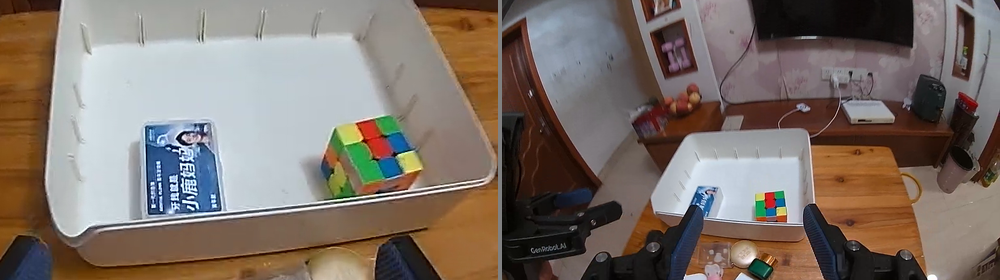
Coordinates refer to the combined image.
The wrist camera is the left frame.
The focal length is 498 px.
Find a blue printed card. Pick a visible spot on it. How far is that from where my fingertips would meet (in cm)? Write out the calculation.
Where the fingertips would meet: at (208, 240), depth ≈ 13.1 cm
Blue printed card: at (184, 167), depth ≈ 35.8 cm
Ahead = object depth - fingertip depth = 35.8 - 13.1 = 22.7 cm
Right of the fingertips ≈ -1.8 cm
Down from the fingertips ≈ 0.6 cm
Distance = sqrt(ahead^2 + right^2 + down^2) = sqrt(22.7^2 + (-1.8)^2 + 0.6^2) = 22.8 cm
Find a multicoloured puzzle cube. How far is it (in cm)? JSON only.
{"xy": [371, 155], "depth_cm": 35.0}
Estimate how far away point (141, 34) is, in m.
0.464
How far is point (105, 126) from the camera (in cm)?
41.5
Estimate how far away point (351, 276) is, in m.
0.330
